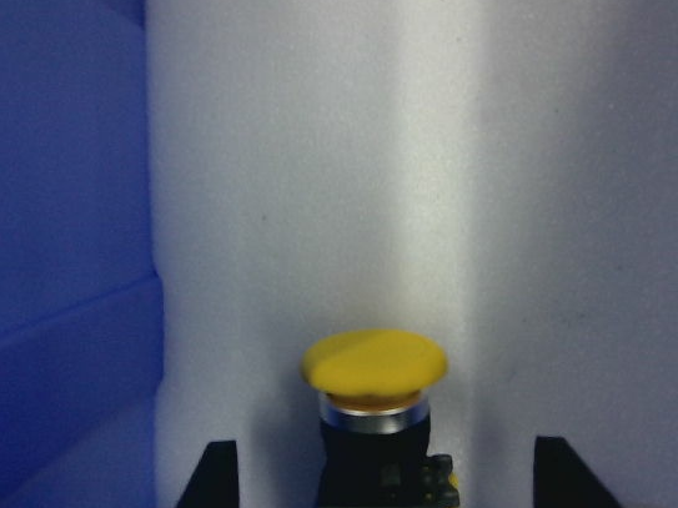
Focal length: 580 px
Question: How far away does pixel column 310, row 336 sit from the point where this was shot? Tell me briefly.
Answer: Roughly 176 millimeters.

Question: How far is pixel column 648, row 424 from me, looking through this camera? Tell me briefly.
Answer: Looks like 169 millimeters.

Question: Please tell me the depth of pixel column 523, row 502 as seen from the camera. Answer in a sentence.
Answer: That's 175 millimeters.

